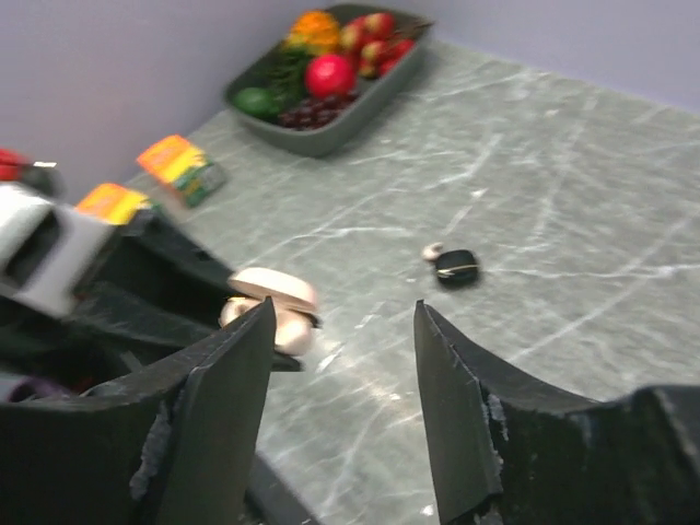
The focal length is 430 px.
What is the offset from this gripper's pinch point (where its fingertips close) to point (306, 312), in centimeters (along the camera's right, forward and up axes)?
(-2.5, 10.4, -1.2)

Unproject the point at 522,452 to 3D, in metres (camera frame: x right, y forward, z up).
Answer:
(0.020, 0.053, -0.024)

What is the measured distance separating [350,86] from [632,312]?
1.699 ft

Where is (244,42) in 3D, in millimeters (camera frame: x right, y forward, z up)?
(-215, 809, 414)

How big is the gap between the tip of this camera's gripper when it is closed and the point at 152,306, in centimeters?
16.2

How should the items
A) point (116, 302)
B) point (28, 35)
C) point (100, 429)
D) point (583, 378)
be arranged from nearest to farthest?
point (100, 429)
point (116, 302)
point (583, 378)
point (28, 35)

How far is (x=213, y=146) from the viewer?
74.4 cm

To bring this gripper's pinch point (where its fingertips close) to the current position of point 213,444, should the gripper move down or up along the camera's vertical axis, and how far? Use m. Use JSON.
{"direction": "down", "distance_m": 0.020}

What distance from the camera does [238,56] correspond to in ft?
2.675

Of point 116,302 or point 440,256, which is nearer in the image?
point 116,302

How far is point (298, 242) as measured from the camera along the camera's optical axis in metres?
0.590

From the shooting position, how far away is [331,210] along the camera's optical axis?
2.008 feet

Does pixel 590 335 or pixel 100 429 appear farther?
pixel 590 335

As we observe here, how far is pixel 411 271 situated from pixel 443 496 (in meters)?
0.438

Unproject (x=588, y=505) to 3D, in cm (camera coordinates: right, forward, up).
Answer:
(2.3, 4.3, -2.5)

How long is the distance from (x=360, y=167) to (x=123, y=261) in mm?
452

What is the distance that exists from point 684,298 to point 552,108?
1.107 feet

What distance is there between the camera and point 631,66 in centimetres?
61.4

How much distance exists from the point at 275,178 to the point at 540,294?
1.370 ft

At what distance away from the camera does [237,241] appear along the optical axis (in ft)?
2.002

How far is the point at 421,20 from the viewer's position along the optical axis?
2.399 ft

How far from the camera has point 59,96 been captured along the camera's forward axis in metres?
0.632

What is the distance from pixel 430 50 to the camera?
2.591ft

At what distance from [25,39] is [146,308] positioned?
1.882ft

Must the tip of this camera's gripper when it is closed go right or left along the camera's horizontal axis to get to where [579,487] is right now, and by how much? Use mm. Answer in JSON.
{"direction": "right", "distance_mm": 29}

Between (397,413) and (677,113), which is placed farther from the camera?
(677,113)

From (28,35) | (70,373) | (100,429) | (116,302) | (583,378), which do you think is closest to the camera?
(100,429)
